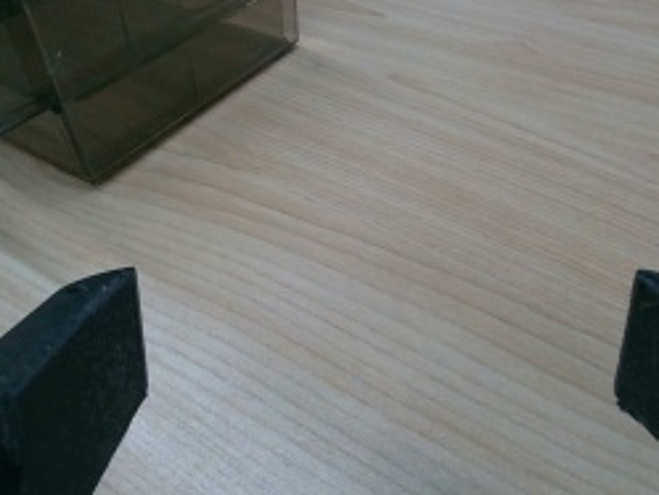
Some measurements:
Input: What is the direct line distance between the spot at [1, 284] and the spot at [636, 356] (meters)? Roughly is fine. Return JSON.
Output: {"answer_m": 0.19}
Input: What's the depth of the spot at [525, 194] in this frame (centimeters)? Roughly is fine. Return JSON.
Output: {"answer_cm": 21}
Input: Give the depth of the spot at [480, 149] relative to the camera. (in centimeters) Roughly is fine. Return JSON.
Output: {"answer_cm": 23}
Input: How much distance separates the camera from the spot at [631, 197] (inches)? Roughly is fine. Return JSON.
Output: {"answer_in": 8}
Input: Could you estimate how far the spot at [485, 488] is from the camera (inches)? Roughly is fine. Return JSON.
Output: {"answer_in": 5}
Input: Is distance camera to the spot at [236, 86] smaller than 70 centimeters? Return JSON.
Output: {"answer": true}
